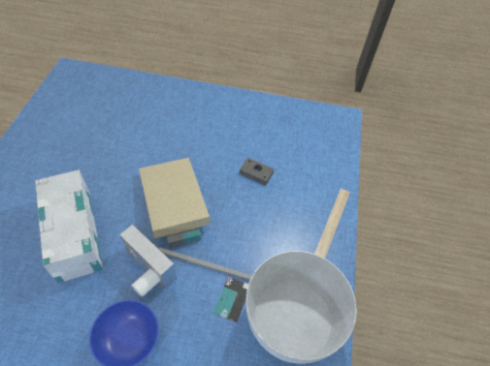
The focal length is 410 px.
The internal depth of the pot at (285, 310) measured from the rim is 105 mm.
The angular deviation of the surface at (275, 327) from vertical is 90 degrees.
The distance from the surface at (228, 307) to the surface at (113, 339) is 237 mm.
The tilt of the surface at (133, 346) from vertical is 89 degrees.
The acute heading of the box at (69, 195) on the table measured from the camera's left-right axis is 70 degrees.
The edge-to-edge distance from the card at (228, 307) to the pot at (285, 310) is 25 mm.
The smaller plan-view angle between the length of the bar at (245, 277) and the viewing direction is 78 degrees.
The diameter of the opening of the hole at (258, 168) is 23 mm.
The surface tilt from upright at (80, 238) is 90 degrees.
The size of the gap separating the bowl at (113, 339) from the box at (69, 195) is 101 mm.
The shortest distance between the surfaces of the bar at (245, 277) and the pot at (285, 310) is 21 mm.
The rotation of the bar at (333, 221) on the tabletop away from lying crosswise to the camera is 65 degrees.
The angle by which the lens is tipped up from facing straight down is 36 degrees.
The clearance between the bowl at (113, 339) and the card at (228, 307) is 117 mm.
